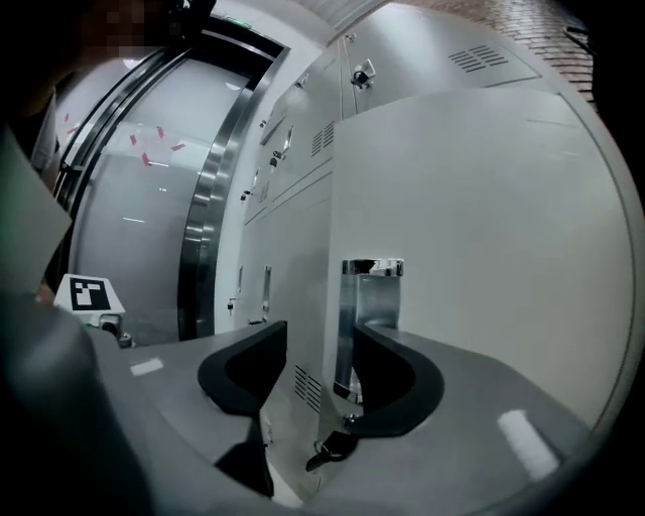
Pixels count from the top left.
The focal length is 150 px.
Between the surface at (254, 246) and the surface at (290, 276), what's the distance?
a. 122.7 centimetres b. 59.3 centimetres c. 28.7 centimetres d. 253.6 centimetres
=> c. 28.7 centimetres
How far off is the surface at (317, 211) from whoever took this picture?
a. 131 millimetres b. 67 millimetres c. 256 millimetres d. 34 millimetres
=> c. 256 millimetres
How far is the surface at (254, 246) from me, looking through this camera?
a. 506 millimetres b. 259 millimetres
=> a. 506 millimetres
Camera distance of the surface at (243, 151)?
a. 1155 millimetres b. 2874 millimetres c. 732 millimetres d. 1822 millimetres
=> c. 732 millimetres
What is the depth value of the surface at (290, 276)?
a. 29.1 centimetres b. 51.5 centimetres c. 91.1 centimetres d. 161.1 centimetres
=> a. 29.1 centimetres
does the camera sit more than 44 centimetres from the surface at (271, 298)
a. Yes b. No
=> b. No
